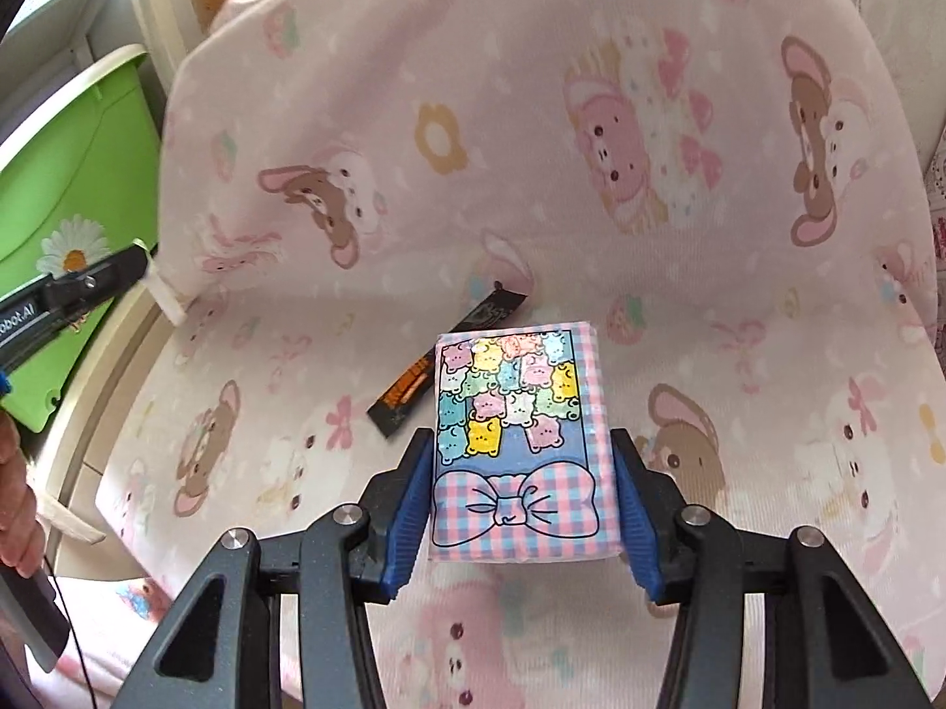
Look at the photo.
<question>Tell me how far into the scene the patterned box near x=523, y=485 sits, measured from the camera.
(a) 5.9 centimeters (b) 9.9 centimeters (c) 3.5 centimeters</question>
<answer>b</answer>
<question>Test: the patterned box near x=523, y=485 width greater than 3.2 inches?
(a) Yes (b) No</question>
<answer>b</answer>
